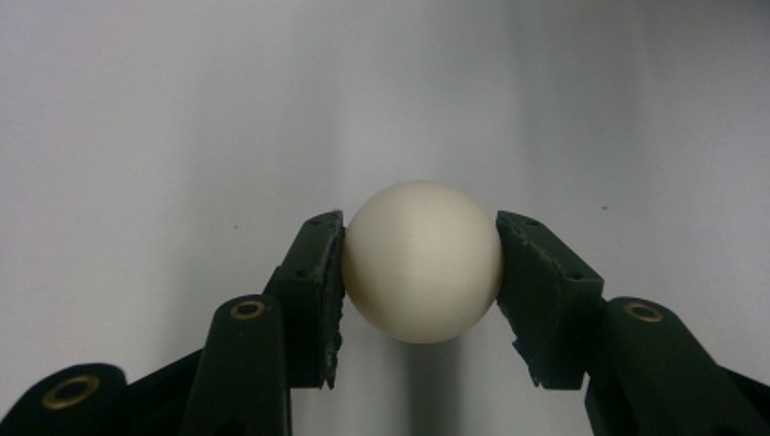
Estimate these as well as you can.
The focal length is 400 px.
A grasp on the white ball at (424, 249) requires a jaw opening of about 32 mm.
